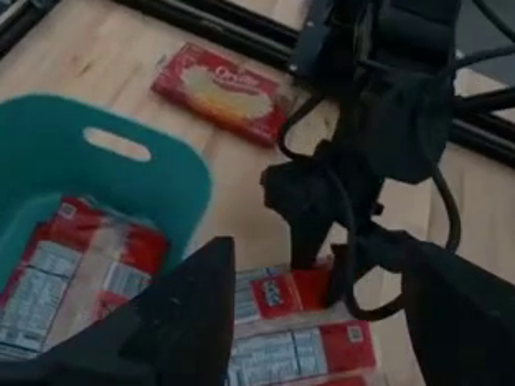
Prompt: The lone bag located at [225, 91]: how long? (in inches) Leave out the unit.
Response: 6

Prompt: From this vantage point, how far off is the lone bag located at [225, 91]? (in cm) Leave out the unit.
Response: 65

